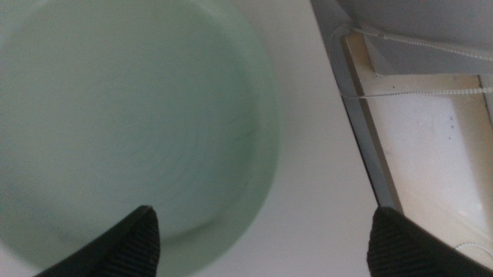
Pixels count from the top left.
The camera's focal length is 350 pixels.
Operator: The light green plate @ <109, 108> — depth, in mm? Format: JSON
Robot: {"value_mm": 205}
